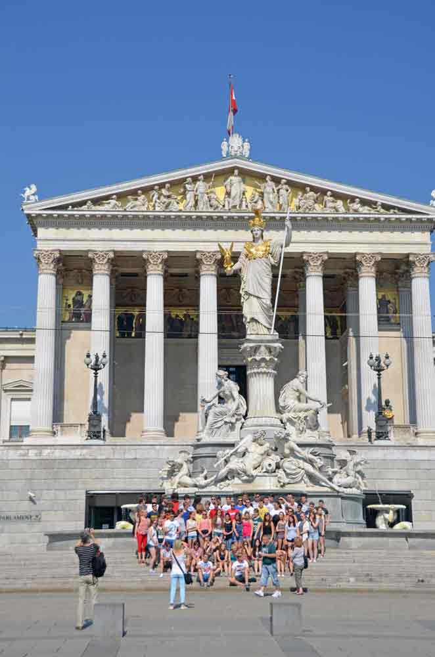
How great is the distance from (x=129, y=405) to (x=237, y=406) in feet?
91.5

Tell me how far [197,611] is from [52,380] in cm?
3643

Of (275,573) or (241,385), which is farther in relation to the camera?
(241,385)

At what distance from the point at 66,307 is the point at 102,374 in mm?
5853

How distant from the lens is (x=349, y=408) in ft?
188

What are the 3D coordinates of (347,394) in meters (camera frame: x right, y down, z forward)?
(7.84, 3.99, 58.28)

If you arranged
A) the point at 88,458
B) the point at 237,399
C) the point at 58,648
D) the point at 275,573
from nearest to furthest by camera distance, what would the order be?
the point at 58,648 < the point at 275,573 < the point at 237,399 < the point at 88,458

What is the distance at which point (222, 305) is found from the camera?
6166 cm

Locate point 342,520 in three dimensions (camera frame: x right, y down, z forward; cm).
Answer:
(377, 582, 2922)

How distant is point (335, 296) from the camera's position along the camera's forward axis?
62750 mm

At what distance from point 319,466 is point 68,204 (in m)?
30.1

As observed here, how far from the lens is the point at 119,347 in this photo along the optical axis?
60.0 meters

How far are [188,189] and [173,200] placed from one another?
109 cm

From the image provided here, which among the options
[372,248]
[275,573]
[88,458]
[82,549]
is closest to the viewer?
[82,549]

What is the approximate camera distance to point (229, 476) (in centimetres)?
2873

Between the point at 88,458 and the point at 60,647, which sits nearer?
the point at 60,647

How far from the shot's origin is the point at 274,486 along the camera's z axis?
2836cm

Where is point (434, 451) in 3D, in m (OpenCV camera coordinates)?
(9.72, 5.51, 43.19)

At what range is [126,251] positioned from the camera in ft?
180

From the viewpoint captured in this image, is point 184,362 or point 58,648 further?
point 184,362

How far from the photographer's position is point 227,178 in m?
56.2

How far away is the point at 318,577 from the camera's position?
22750 mm

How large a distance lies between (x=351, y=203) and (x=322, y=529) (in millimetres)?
33595
